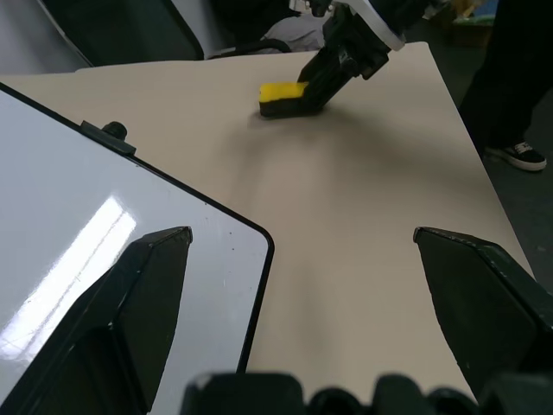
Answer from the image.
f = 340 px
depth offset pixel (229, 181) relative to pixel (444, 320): 22 centimetres
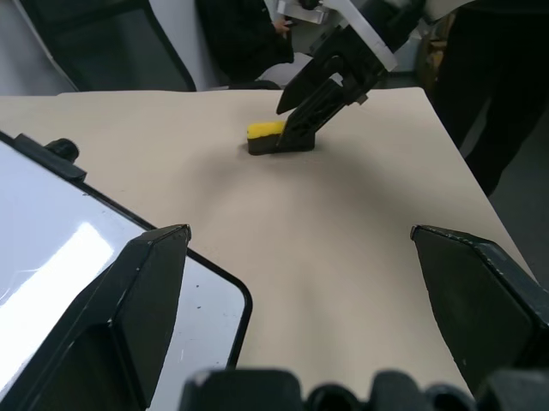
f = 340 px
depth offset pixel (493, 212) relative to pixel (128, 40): -60 centimetres
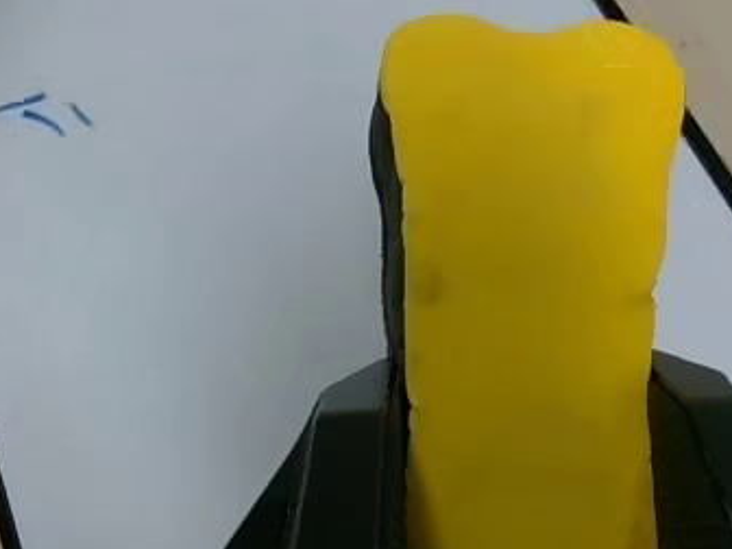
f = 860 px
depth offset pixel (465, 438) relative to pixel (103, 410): -14 centimetres
